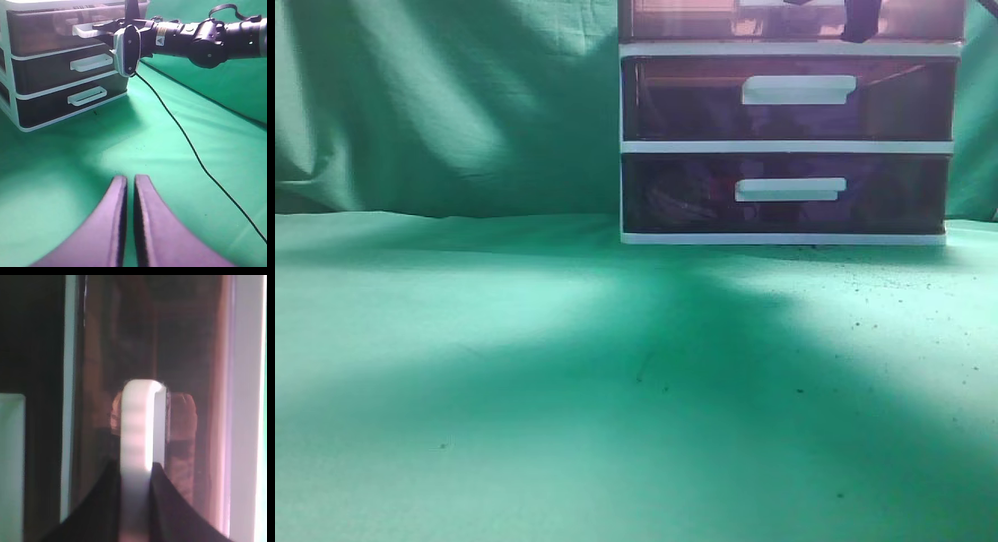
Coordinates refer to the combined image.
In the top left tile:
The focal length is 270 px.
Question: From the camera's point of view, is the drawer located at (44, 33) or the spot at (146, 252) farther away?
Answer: The drawer located at (44, 33) is more distant.

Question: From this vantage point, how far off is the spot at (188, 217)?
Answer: Its depth is about 0.548 metres.

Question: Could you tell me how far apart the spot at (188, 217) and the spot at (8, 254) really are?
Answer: Roughly 0.326 metres.

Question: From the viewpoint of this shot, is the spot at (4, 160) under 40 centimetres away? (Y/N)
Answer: N

